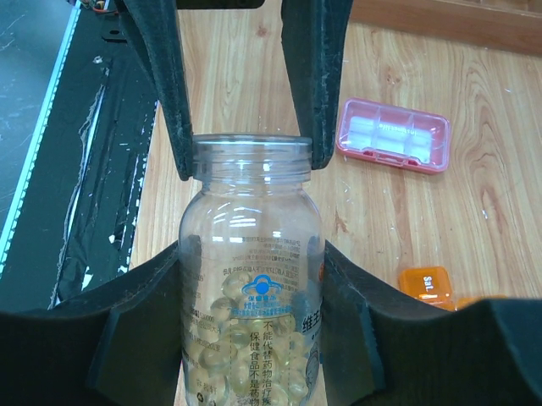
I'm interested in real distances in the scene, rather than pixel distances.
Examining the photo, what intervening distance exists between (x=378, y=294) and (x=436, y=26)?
1.423 feet

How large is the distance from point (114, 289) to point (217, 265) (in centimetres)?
2.7

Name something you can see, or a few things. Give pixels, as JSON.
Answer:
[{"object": "clear pill bottle", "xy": [251, 296]}]

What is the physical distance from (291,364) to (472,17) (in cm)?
44.7

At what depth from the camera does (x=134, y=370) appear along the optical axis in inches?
3.05

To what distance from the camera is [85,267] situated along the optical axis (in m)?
0.310

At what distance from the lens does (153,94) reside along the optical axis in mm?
377

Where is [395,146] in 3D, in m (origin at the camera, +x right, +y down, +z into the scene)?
(0.133, -0.057, 0.346)

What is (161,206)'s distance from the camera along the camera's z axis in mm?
332

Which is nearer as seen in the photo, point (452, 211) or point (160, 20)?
point (160, 20)

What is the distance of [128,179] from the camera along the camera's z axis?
342 mm

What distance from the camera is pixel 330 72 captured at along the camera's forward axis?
0.099 meters

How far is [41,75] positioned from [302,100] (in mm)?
403

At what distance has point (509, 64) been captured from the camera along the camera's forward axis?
39.8cm

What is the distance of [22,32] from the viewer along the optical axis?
402mm

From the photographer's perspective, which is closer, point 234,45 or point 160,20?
point 160,20

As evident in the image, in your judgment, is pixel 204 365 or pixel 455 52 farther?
pixel 455 52

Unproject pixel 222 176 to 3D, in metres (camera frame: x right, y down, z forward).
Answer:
(-0.014, -0.007, 0.097)
